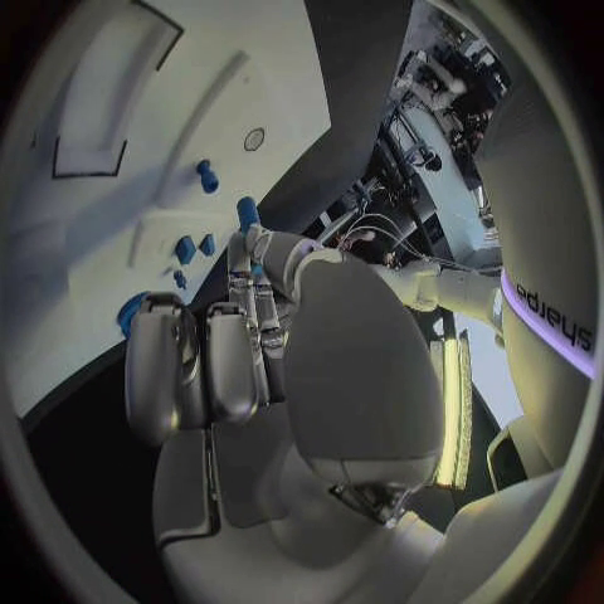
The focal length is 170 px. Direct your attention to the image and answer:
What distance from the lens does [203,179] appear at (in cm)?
10.8

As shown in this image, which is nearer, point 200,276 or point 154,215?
point 154,215

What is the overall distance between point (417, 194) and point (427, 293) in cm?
32.9

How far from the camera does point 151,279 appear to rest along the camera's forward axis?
0.17 metres

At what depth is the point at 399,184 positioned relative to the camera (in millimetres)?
478

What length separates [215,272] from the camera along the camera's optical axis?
0.34 m

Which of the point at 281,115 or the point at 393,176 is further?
the point at 393,176

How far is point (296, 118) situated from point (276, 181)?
0.303ft

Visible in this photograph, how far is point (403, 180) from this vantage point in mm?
484

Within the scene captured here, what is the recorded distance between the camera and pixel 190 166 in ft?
0.33

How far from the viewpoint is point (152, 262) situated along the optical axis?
0.15m

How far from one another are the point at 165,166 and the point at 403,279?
0.51 metres

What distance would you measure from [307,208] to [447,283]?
0.43m

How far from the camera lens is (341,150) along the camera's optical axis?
27.9 cm

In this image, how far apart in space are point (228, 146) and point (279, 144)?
71 millimetres

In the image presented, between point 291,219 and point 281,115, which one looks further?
point 291,219

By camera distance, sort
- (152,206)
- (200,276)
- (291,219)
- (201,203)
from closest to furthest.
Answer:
(152,206), (201,203), (200,276), (291,219)

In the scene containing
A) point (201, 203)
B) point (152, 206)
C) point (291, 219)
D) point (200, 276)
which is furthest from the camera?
point (291, 219)

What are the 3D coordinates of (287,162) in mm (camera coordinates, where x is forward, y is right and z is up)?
(203, -14, 152)

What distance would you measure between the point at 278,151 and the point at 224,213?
90 mm

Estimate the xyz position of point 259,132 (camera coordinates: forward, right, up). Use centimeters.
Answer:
(12.5, -3.5, 12.5)

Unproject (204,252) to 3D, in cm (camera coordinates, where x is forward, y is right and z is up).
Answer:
(19.8, -12.2, 5.1)

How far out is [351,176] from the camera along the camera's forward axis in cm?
47.9
